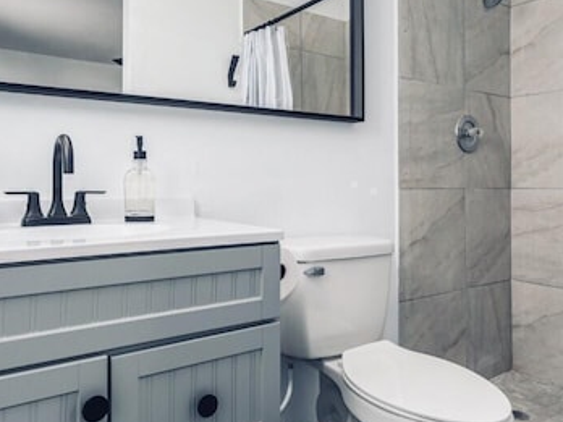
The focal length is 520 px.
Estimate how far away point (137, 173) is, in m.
1.382
